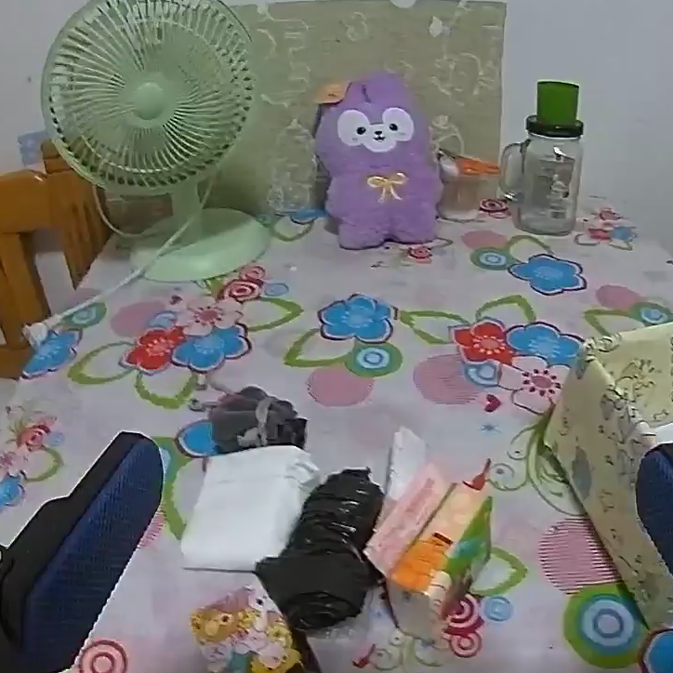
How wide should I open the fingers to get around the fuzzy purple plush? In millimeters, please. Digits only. 128
